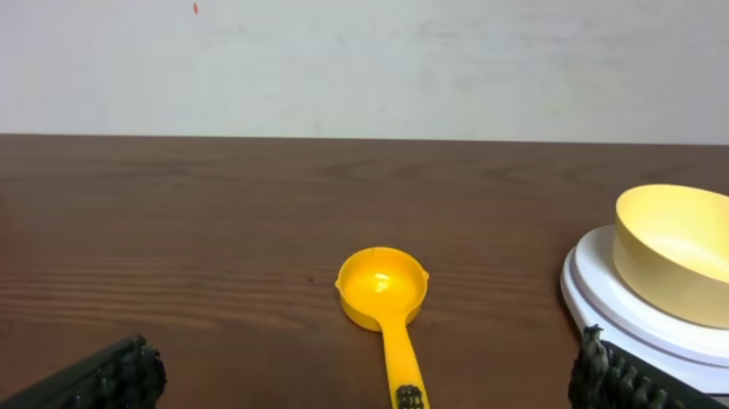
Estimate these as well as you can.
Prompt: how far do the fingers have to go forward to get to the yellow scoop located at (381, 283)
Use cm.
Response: 22

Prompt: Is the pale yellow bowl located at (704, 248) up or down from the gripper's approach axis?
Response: down

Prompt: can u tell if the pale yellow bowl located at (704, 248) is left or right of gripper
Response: right

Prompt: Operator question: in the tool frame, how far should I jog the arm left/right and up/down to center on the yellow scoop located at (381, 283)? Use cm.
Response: right: 1, down: 13

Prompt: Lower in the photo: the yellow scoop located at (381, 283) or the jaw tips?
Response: the jaw tips

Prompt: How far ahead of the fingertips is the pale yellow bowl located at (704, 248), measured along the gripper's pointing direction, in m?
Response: 0.21

